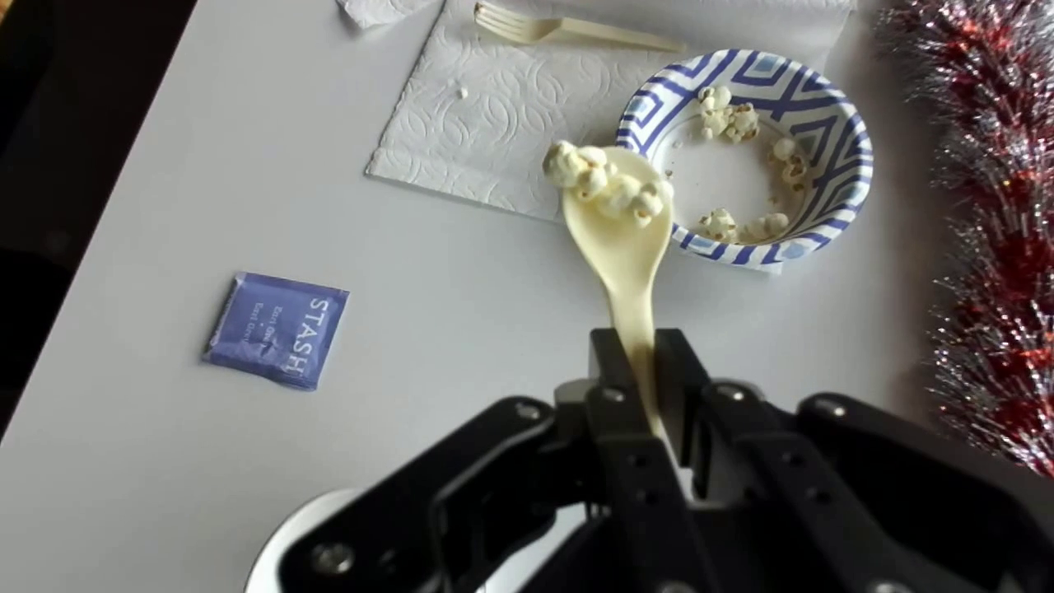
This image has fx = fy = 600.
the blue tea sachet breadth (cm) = 7.5
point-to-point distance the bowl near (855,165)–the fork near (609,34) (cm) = 19.1
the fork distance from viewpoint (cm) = 43.1
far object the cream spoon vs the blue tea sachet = blue tea sachet
